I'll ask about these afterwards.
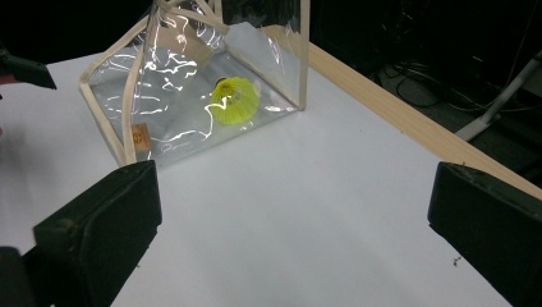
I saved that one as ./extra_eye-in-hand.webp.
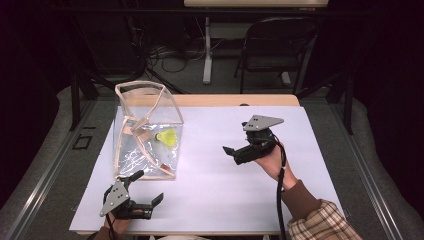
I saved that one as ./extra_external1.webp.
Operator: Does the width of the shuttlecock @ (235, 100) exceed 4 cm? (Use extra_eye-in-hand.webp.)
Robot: yes
